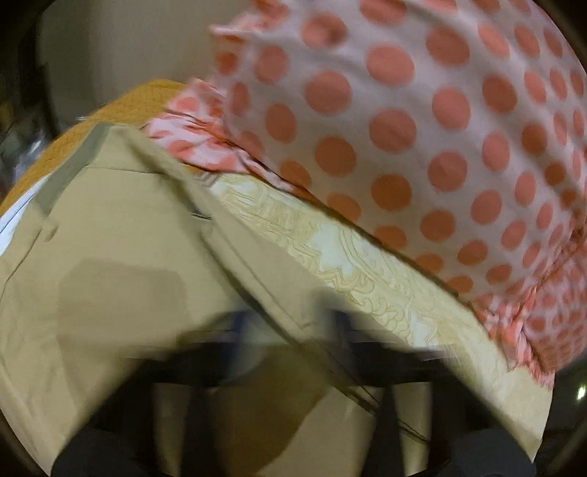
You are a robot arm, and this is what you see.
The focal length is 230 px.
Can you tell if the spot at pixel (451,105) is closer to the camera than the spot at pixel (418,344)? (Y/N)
Y

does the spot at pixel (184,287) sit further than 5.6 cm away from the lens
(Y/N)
Y

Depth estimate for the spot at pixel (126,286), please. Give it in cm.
It's roughly 9 cm from the lens.

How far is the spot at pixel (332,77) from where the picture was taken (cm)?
Its depth is about 10 cm.

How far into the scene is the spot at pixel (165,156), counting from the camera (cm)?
Around 14 cm.

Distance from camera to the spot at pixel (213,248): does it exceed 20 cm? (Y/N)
N

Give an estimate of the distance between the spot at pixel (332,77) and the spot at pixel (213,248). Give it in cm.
roughly 12 cm

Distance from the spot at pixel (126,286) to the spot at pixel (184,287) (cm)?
About 3 cm apart.

